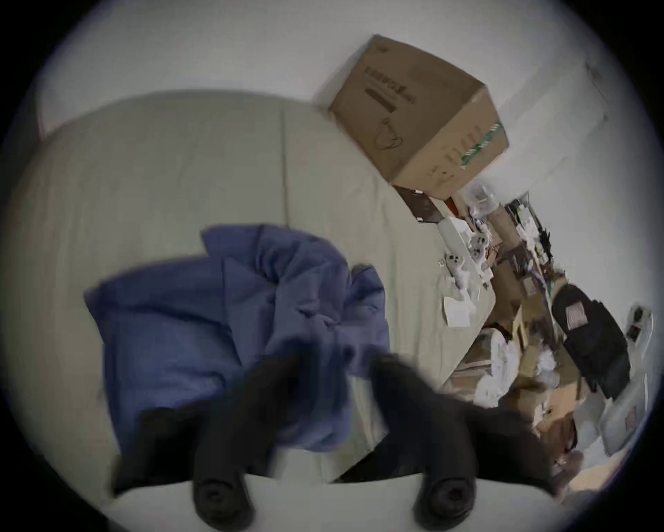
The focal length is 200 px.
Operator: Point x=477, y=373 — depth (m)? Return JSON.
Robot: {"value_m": 0.618}
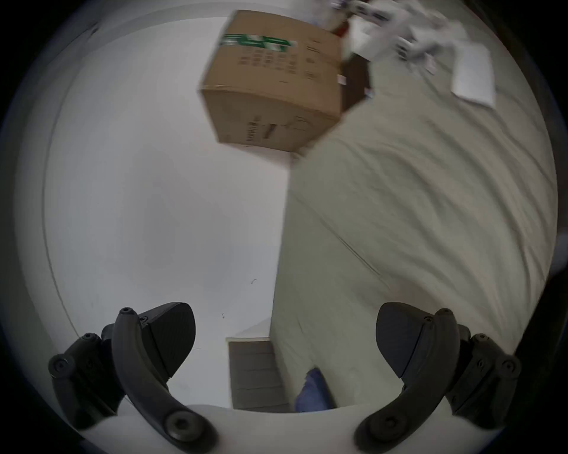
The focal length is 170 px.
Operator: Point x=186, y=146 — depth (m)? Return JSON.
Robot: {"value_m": 0.872}
